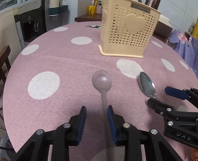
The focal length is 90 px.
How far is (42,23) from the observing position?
49.0cm

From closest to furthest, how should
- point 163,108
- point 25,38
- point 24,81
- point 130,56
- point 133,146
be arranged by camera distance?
point 133,146, point 163,108, point 24,81, point 130,56, point 25,38

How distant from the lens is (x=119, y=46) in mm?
217

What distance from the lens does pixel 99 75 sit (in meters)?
0.165

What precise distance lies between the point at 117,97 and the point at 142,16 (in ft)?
0.609

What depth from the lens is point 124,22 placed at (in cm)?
16.8

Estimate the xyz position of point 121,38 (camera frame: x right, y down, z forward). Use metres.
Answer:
(0.054, -0.102, 0.203)

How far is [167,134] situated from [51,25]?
87.5 cm

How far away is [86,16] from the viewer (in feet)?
2.280

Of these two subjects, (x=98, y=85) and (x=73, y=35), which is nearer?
(x=98, y=85)

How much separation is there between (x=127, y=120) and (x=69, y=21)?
91.9cm

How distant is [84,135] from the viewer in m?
0.105

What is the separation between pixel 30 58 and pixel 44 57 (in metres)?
0.052

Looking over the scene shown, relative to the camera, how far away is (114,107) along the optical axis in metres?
0.138

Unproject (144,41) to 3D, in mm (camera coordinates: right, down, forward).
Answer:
(121, -106, 210)

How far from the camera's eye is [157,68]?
0.229m

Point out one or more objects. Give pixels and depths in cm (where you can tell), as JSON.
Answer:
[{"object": "purple floral cloth", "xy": [194, 51]}, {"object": "metal spoon", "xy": [147, 84], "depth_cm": 16.1}, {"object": "pink dotted tablecloth", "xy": [51, 62], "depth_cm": 19.8}, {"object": "clear plastic spoon", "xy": [102, 80]}, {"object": "cream utensil holder", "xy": [128, 33], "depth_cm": 19.1}]

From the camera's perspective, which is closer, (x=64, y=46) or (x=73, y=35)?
(x=64, y=46)
